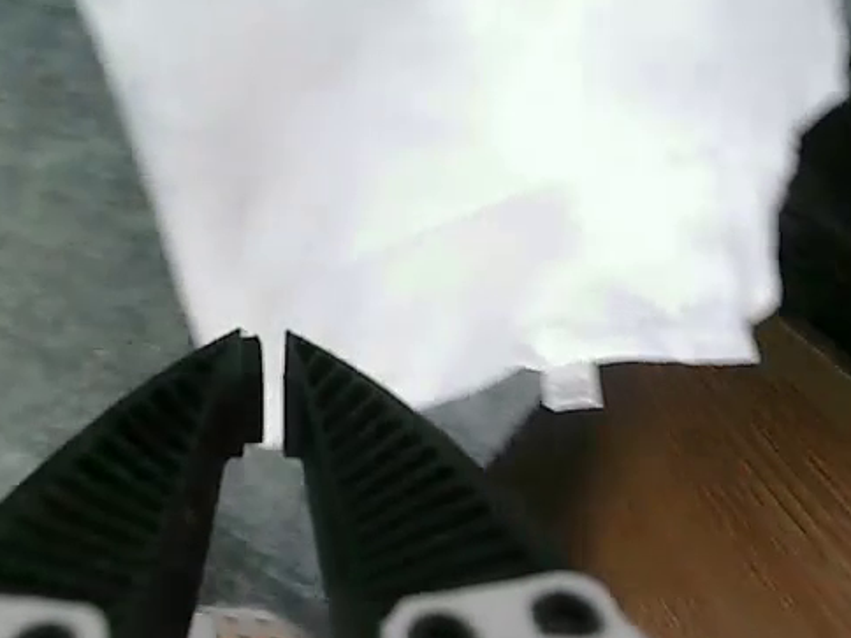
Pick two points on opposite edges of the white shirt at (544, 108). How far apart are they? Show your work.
Actual size ≈ 18.5 cm
Opposite edges: (143, 180), (845, 55)
Size in the image = √((845 - 143)² + (180 - 55)²) = 713 px
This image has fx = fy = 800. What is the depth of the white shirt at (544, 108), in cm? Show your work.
Depth = focal length × actual size / size in the image = 800 × 18.5 / 713 = 20.8 cm
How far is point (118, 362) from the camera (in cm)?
24.7
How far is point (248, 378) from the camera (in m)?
0.124
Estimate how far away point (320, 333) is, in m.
0.227
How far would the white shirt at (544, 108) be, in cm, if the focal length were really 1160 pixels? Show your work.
Depth = focal length × actual size / size in the image = 1160 × 18.5 / 713 = 30.1 cm
